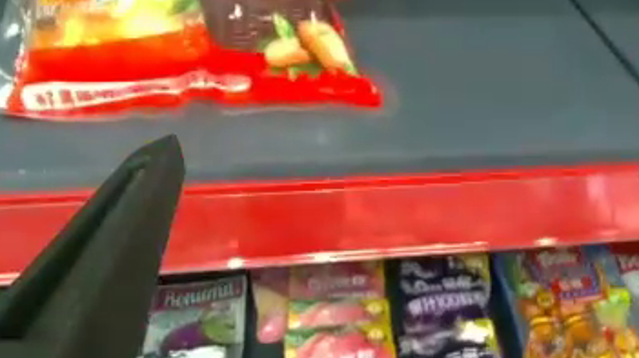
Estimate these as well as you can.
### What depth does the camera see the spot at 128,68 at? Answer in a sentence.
The spot at 128,68 is at a depth of 29.3 cm.

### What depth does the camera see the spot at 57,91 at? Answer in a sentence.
The spot at 57,91 is at a depth of 29.7 cm.

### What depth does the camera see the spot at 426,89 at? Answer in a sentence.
The spot at 426,89 is at a depth of 31.7 cm.

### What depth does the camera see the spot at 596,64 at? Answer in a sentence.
The spot at 596,64 is at a depth of 34.1 cm.

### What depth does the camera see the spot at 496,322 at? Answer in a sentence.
The spot at 496,322 is at a depth of 67.5 cm.

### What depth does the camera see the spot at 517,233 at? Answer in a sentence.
The spot at 517,233 is at a depth of 28.2 cm.

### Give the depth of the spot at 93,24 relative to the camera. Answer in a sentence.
The distance between the lens and the spot at 93,24 is 29.1 cm.

